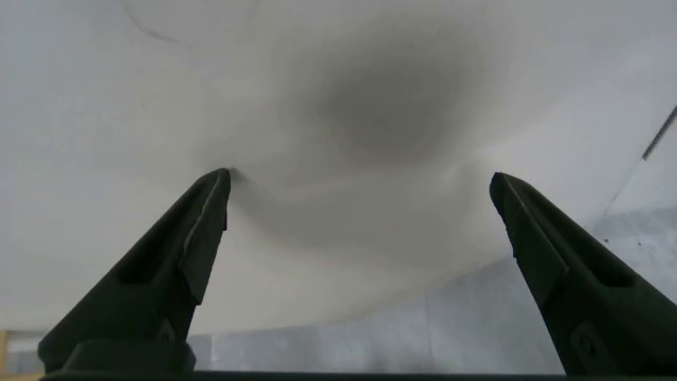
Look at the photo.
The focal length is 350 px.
Operator: Could you figure out which of the point at (415, 339) and the point at (549, 363) is farther away?
A. the point at (549, 363) B. the point at (415, 339)
Robot: B
Operator: Could you work out the distance between the point at (415, 339) and the point at (511, 319)?
A. 23.2 in B. 6.8 in C. 12.6 in D. 3.7 in
Robot: B
Operator: From the camera's point of view, is the point at (495, 300) or the point at (341, 358) farther away?
A. the point at (495, 300) B. the point at (341, 358)
Robot: B
Operator: Looking at this photo, what's the depth of the point at (518, 344)?
A. 10.1 in B. 22.0 in
Robot: B
